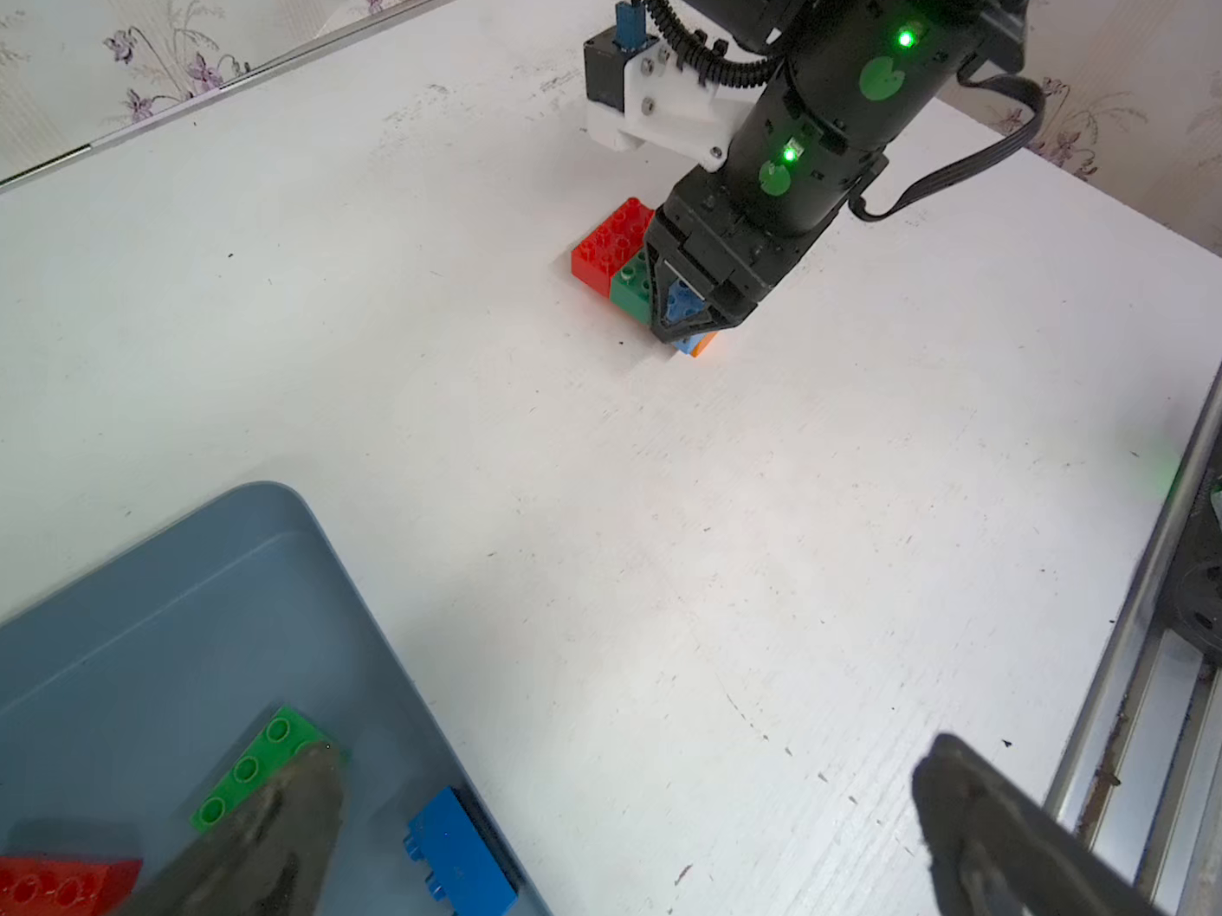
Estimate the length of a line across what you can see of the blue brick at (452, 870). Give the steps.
Real size ≈ 2.6 cm
Opposite edges: (427, 886), (489, 848)
Size in pixels = √((489 - 427)² + (886 - 848)²) = 73 px
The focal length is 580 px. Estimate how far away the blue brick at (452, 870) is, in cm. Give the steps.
Depth = focal length · real size / size in pixels = 580 · 2.6 / 73 = 20.7 cm
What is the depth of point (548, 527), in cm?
32.5
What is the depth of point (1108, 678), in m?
0.318
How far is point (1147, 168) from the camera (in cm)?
55.5
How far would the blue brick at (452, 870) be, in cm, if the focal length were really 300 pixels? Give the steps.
Depth = focal length · real size / size in pixels = 300 · 2.6 / 73 = 10.7 cm
